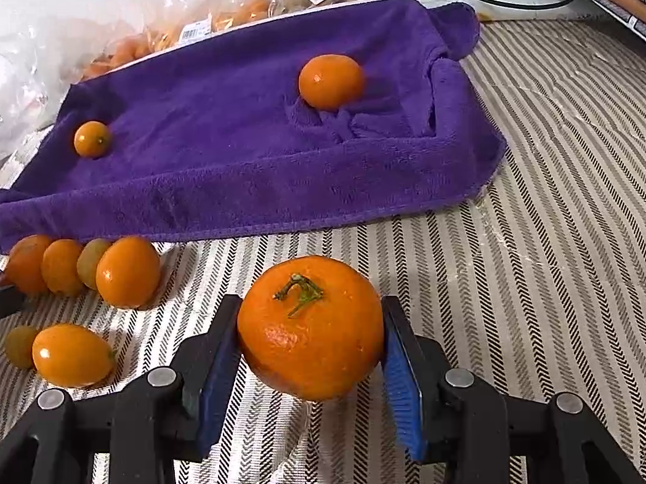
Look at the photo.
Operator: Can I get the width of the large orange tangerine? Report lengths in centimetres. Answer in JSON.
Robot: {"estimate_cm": 4.0}
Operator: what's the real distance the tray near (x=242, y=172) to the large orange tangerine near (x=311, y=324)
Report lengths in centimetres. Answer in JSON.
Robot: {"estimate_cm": 8.7}
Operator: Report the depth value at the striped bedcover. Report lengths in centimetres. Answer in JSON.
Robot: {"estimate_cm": 12.0}
